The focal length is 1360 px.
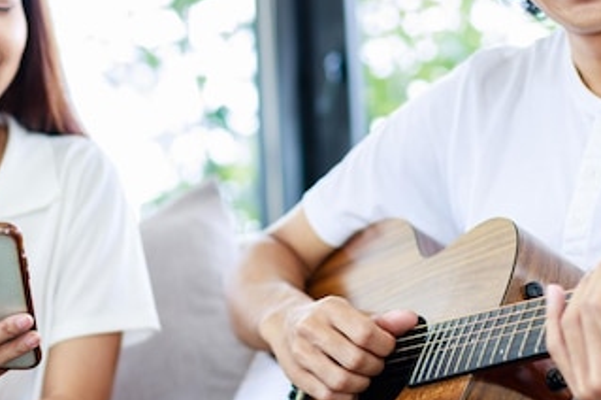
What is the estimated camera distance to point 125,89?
134 inches

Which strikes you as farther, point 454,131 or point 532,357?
point 454,131

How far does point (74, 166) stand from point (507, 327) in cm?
82

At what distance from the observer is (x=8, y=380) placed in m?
1.85

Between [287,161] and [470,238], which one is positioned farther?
[287,161]

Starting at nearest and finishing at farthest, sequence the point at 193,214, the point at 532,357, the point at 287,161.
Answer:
the point at 532,357, the point at 193,214, the point at 287,161

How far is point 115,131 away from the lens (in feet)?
11.2

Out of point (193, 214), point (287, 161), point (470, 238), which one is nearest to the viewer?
point (470, 238)

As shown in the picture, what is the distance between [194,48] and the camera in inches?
128

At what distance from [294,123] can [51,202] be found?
44.9 inches

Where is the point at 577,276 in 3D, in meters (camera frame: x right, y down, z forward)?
(0.29, 0.08, 1.43)

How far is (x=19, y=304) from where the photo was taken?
4.87 ft

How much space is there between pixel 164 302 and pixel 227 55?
1148 millimetres

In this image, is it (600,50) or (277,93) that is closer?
(600,50)

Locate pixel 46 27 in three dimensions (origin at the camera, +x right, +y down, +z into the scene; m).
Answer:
(-0.38, -0.26, 2.01)

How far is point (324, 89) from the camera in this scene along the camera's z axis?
2.93 meters

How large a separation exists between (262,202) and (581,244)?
1.63 meters

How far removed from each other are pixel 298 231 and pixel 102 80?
161 centimetres

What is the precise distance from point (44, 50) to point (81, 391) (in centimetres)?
53

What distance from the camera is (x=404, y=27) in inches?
111

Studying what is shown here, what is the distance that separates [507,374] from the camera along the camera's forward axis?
1.39 metres

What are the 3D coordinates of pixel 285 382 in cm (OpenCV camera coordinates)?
(-2, 25, 188)

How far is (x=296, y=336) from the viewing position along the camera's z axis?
1.66m
